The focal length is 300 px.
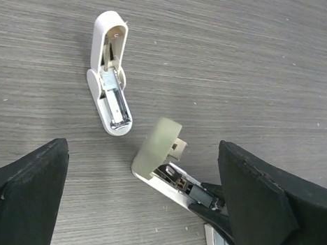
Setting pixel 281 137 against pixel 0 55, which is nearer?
pixel 0 55

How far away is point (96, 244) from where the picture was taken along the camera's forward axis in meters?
0.27

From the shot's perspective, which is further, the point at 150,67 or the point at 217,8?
the point at 217,8

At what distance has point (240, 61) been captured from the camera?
0.37m

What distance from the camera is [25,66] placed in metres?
0.25

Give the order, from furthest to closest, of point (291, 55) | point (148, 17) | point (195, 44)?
point (291, 55) → point (195, 44) → point (148, 17)

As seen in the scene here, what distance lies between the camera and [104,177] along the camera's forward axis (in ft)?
0.91

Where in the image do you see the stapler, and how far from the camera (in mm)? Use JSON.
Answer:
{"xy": [163, 148], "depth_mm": 238}

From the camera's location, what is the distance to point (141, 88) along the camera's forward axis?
1.000 feet

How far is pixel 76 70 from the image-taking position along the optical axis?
0.901ft

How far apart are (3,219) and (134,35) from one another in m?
0.25

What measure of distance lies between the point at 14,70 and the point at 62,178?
15.2 centimetres

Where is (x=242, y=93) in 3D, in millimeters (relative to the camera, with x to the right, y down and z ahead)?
(95, -35, 370)

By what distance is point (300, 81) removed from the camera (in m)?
0.42

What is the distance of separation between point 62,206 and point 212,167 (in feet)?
0.54

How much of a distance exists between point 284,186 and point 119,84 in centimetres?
20.5

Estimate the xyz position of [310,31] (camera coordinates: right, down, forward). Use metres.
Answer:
(0.217, -0.135, 0.450)

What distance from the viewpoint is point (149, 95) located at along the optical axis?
30.8 centimetres
